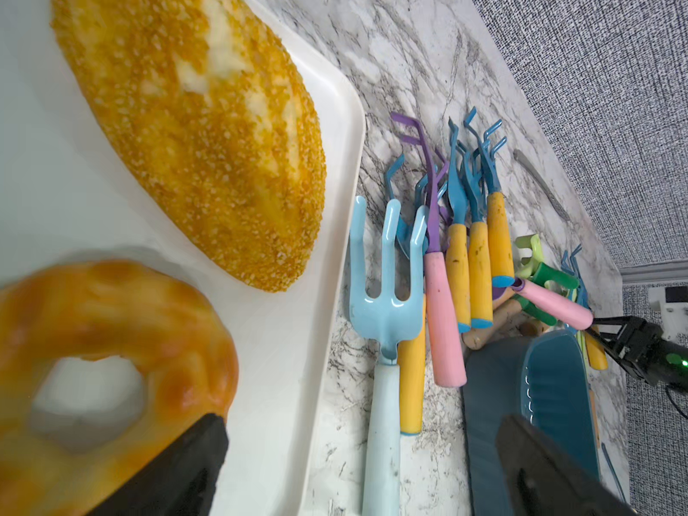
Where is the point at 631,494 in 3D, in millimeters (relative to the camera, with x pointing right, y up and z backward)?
(597, -459, -561)

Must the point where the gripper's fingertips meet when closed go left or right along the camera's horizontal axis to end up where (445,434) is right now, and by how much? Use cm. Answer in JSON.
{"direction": "right", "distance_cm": 9.1}

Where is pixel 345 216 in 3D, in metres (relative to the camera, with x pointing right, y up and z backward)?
(0.002, 0.029, -0.216)

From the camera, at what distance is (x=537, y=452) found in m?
0.071

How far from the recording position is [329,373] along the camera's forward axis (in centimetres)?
20.3

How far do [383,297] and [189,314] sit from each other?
13.4cm

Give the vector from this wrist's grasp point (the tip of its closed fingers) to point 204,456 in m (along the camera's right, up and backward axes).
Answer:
(-0.047, -0.005, 0.005)

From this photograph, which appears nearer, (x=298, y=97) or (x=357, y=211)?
(x=298, y=97)

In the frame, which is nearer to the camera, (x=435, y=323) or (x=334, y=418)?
(x=334, y=418)

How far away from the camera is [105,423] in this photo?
0.127 m

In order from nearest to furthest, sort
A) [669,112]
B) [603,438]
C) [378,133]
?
[378,133]
[669,112]
[603,438]

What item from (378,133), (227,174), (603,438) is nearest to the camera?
(227,174)

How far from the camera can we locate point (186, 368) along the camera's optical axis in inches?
5.06

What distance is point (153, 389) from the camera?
125mm

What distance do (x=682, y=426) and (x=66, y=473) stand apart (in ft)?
3.167

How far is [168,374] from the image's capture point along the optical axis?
126 mm

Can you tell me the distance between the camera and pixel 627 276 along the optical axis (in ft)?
2.441

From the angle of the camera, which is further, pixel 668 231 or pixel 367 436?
pixel 668 231

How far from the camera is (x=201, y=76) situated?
11.9 centimetres

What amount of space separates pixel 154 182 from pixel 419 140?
235 mm

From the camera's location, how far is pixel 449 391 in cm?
27.5

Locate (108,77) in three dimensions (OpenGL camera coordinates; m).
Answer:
(-0.091, 0.065, -0.116)

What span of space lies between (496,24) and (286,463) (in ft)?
1.968

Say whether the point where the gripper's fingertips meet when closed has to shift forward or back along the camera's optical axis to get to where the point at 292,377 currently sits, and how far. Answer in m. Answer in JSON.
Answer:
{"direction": "forward", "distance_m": 0.088}

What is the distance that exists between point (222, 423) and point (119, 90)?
124 mm

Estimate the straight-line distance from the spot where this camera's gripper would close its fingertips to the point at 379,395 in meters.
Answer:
0.119

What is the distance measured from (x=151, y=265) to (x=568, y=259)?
0.620 meters
